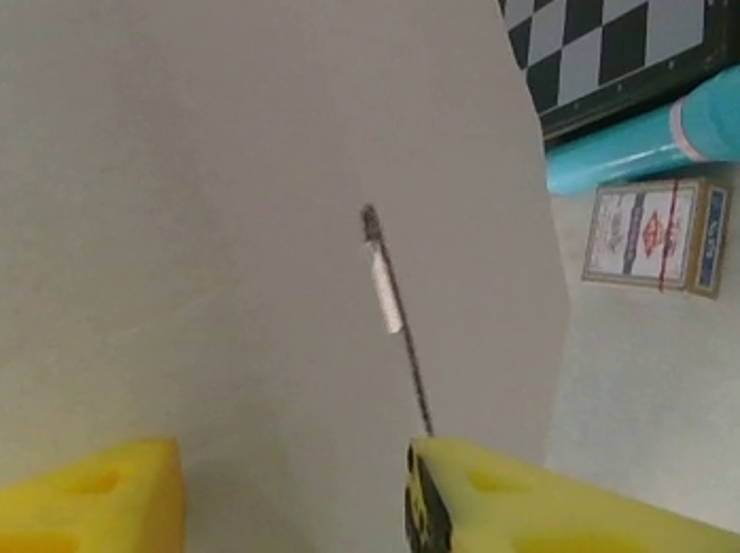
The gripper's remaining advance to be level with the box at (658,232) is 0.31 meters.
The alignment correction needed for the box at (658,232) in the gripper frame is 0.20 meters to the right and 0.15 meters down.
